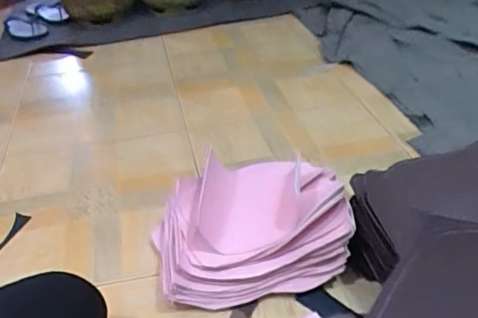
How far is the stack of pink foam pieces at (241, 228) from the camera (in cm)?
74.1
